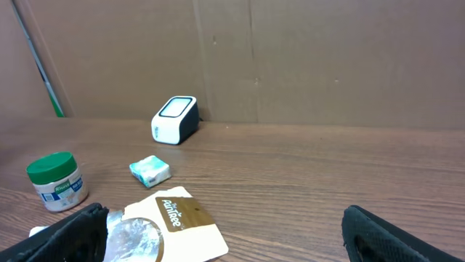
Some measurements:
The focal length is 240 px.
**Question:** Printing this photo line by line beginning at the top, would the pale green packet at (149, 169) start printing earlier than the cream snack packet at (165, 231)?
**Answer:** Yes

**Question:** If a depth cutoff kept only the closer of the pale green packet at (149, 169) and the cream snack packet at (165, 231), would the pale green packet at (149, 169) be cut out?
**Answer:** Yes

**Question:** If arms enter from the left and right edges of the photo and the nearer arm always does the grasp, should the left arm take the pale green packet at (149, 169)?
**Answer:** Yes

